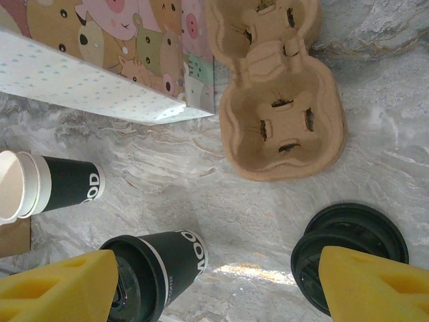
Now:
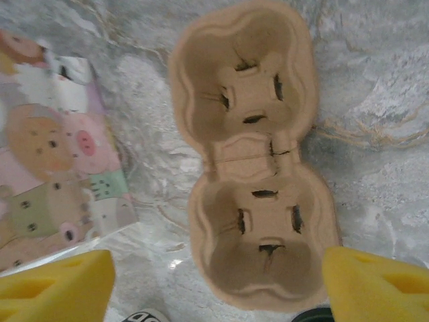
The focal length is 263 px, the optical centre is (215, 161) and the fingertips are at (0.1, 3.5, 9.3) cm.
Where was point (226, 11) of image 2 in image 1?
out of view
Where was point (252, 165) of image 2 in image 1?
[269, 63]
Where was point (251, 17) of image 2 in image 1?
out of view
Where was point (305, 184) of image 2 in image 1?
[312, 71]
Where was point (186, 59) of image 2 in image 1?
[217, 0]
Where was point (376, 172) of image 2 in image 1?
[377, 77]
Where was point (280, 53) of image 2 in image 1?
out of view
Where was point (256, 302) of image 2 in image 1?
[275, 172]
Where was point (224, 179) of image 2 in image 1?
[248, 86]
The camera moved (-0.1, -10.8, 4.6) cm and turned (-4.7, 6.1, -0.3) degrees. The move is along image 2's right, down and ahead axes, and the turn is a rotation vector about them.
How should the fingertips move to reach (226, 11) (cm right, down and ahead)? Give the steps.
Match in image 1: out of view, so can't triangulate
Depth ~ 18.7 cm
Right of the camera = (x - centre x) * depth / focal length = (226 - 215) * 18.7 / 263 = 0.8 cm
Down from the camera = (y - centre y) * depth / focal length = (11 - 161) * 18.7 / 263 = -10.7 cm
From the fingertips = (right, down, depth) - fingertips = (0.8, -10.7, 18.7) - (0.1, 3.5, 9.3) = (0.7, -14.2, 9.4) cm
Between the fingers? no
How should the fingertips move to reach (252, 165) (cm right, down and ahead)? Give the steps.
Match in image 1: (269, 63)
Lens distortion: small
Corrected for the turn = (269, 63) rotated by (4.7, -6.1, 0.3) degrees = (242, 40)
Parallax in y = 40 - 165 = -125 px
Pixels from centre = 40 - 161 = -121 px
Depth = (focal length * move down - pixels from centre * move ahead) / parallax = (263 * (-10.8) - (-121) * 4.6) / (-125) = (-2840.4 - (-556.6)) / (-125) = -2283.8 / (-125) = 18.3 cm
Right of the camera = (x - centre x) * depth / focal length = (252 - 215) * 18.3 / 263 = 2.6 cm
Down from the camera = (y - centre y) * depth / focal length = (165 - 161) * 18.3 / 263 = 0.3 cm
From the fingertips = (right, down, depth) - fingertips = (2.6, 0.3, 18.3) - (0.1, 3.5, 9.3) = (2.5, -3.2, 9.0) cm
Between the fingers? no
